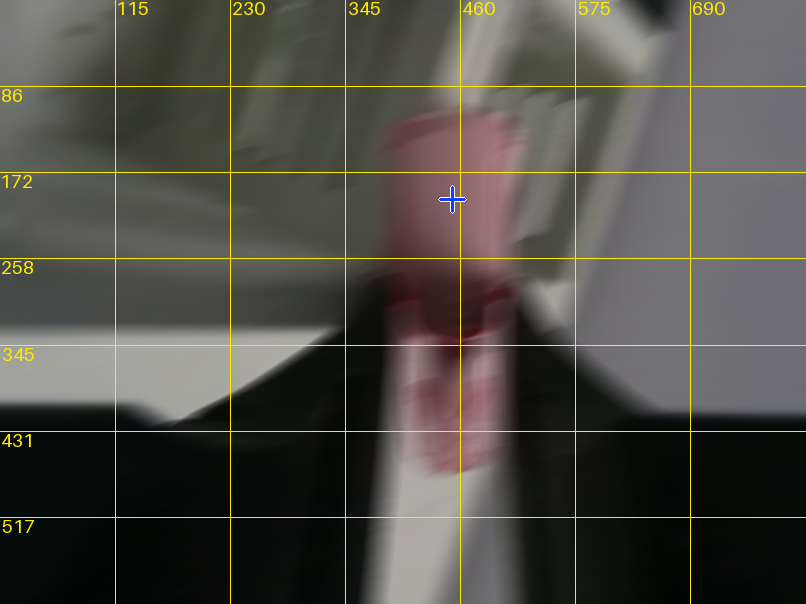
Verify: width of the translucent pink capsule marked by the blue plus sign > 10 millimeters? Yes
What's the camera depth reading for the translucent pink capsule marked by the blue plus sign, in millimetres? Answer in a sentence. The camera's distance to the translucent pink capsule marked by the blue plus sign comes out to 137 millimeters.
